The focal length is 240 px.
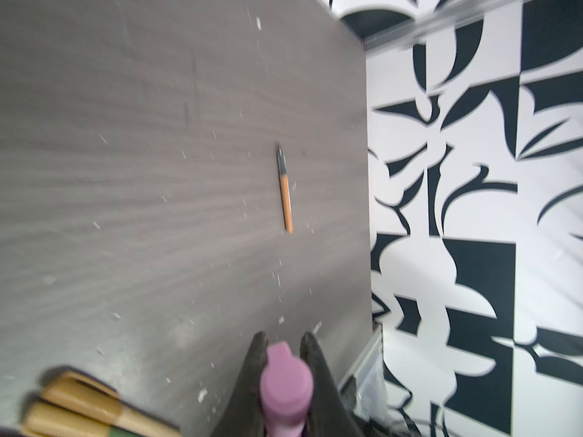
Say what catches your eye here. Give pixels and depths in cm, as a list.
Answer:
- pink cap [286, 381]: 6.9 cm

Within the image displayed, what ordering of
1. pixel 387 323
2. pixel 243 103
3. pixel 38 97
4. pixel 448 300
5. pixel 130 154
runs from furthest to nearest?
1. pixel 387 323
2. pixel 448 300
3. pixel 243 103
4. pixel 130 154
5. pixel 38 97

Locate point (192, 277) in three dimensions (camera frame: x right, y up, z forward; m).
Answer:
(-0.103, -0.057, 0.250)

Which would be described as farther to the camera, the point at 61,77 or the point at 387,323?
the point at 387,323

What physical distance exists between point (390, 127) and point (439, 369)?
1.994 ft

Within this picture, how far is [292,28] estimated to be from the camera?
0.371m

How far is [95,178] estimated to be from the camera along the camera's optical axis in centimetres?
18.1

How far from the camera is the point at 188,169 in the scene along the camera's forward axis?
0.242 metres

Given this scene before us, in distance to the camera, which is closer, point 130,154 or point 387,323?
point 130,154

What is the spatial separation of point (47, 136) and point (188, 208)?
0.376 feet

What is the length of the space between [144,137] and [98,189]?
5.6 centimetres

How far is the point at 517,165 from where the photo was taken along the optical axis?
52.5cm

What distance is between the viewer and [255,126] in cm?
31.5

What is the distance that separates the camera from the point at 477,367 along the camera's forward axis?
61.8 cm

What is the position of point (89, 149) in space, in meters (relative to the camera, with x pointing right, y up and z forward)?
(-0.153, 0.049, 0.177)

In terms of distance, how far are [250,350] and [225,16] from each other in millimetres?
326

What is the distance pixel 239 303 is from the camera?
0.303 metres

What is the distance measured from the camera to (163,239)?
225 mm
